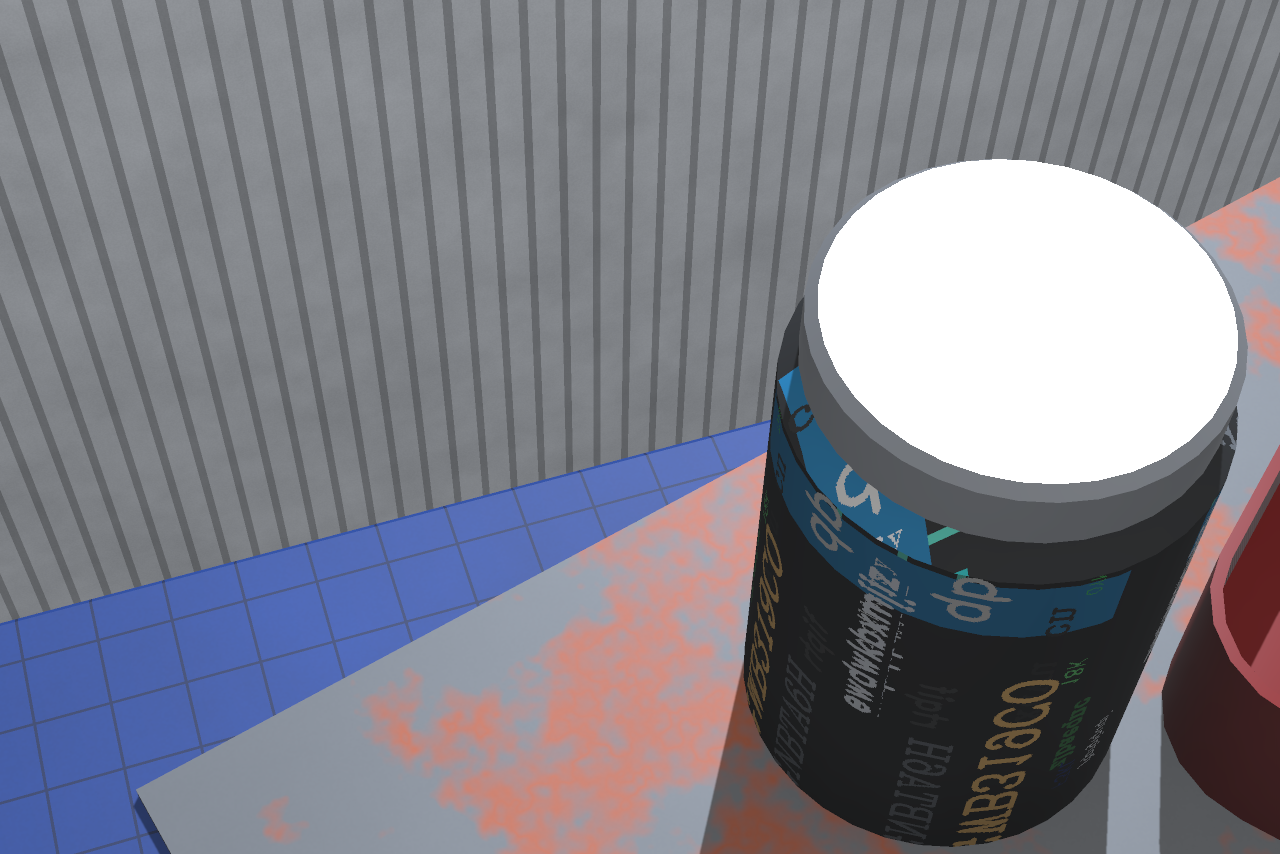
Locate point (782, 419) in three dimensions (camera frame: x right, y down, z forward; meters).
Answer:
(0.023, -0.001, 0.331)

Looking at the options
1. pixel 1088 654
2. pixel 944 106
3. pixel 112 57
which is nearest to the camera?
pixel 1088 654

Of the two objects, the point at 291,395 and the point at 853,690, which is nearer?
the point at 853,690

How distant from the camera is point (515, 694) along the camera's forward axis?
0.415m

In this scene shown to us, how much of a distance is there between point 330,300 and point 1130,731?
583 millimetres

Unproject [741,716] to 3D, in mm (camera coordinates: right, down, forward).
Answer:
(21, 59, 413)

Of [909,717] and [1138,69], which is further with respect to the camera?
[1138,69]

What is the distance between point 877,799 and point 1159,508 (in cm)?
9.6

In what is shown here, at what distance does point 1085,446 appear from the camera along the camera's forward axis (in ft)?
0.998

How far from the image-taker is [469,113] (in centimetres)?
86.5

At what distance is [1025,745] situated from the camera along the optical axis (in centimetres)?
35.9

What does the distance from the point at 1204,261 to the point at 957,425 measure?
0.178 feet

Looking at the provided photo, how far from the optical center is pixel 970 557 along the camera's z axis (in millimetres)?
313

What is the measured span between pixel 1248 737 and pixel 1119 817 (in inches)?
1.31

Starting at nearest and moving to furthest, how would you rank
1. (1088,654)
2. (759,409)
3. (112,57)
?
1. (1088,654)
2. (112,57)
3. (759,409)

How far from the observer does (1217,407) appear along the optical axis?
0.309 m

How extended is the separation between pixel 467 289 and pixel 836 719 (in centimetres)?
61.1

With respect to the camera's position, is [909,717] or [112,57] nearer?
[909,717]

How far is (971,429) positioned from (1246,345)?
0.049 m

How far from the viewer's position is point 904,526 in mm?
316

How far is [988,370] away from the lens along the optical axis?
313 mm

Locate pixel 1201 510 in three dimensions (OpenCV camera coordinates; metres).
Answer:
(0.089, 0.013, 0.321)

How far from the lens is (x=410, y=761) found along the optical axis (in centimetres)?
40.6
